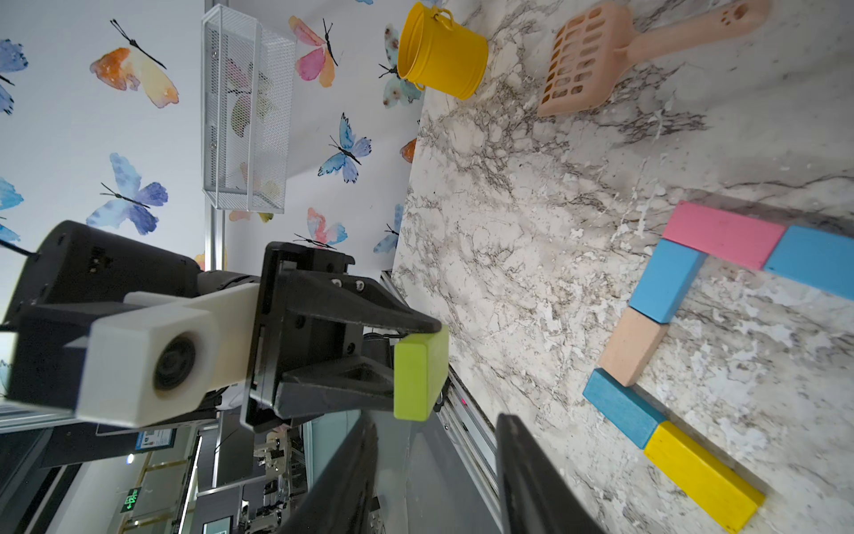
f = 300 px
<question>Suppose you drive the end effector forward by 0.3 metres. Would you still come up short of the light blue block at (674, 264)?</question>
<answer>no</answer>
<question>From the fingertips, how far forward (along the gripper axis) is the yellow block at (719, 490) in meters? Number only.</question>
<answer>0.057</answer>
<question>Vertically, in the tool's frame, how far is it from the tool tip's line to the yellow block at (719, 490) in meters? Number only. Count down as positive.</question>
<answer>+0.131</answer>
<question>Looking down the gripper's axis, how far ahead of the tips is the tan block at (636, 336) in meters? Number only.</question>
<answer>0.140</answer>
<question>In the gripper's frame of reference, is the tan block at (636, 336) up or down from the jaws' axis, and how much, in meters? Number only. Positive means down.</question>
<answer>+0.075</answer>
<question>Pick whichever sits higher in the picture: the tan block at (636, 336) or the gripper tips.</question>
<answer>the tan block at (636, 336)</answer>
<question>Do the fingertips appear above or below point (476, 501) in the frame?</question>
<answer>above</answer>
